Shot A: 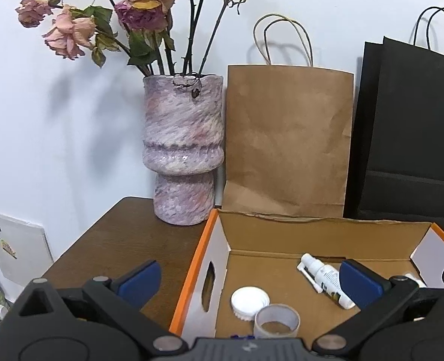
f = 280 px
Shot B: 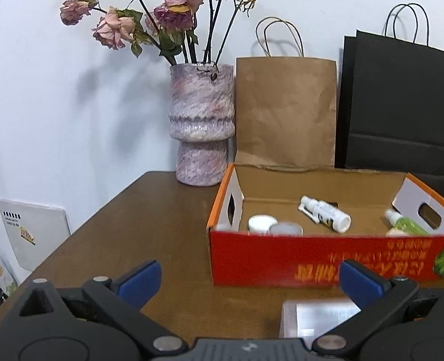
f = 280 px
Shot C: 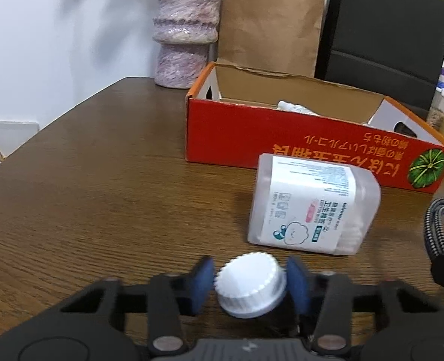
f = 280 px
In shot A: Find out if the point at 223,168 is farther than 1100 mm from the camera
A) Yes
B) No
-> B
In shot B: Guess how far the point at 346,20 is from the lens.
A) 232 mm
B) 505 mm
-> B
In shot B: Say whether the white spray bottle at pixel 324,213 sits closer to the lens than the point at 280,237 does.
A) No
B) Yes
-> A
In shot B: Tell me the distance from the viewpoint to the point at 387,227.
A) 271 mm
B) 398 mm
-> B
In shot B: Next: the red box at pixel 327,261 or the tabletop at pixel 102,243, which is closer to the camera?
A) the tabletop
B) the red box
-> B
